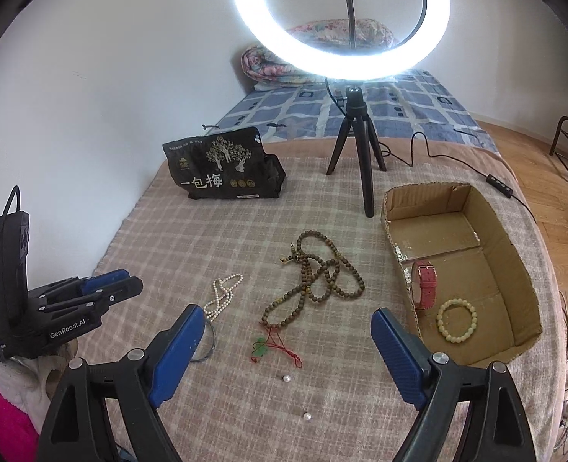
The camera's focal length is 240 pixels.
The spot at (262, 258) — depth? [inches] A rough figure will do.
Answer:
14in
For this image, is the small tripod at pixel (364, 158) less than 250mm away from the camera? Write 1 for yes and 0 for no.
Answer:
0
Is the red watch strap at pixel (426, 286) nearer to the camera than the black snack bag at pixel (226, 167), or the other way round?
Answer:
the red watch strap
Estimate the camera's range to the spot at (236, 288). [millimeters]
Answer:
336mm
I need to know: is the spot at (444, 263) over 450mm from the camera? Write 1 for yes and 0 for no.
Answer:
0
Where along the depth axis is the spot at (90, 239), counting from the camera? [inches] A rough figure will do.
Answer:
17in
